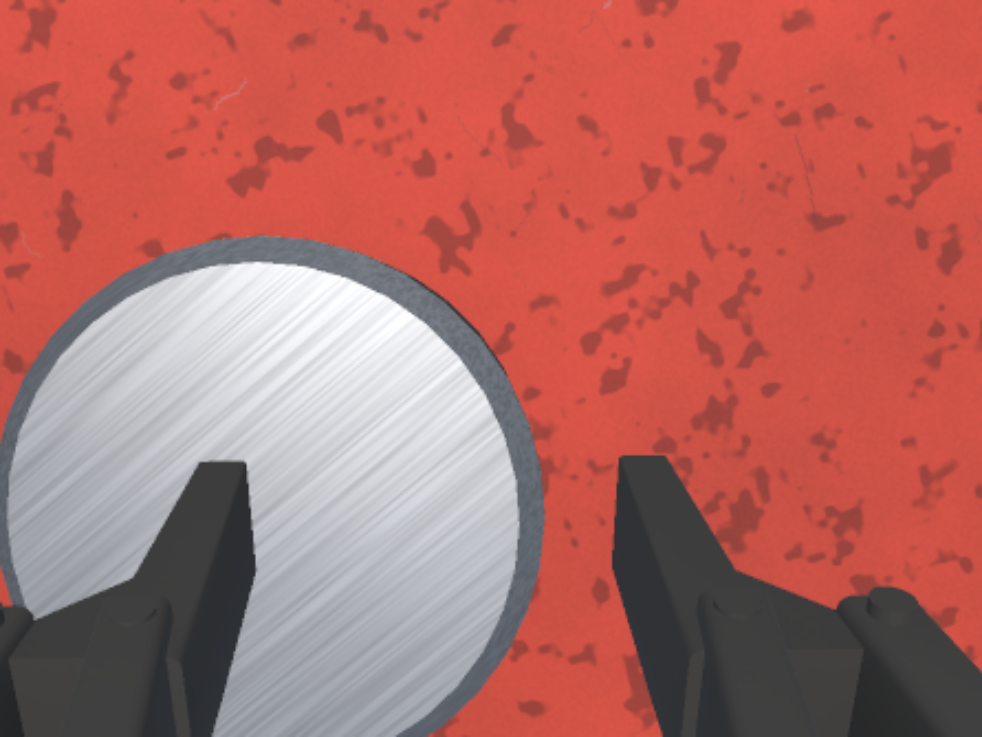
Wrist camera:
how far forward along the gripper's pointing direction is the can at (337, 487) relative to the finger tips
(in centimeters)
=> 1.5 cm in the pointing direction.
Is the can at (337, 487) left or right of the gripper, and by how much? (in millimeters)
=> Best guess: 14 mm left.
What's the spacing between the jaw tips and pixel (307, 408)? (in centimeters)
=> Looks like 2.7 cm.
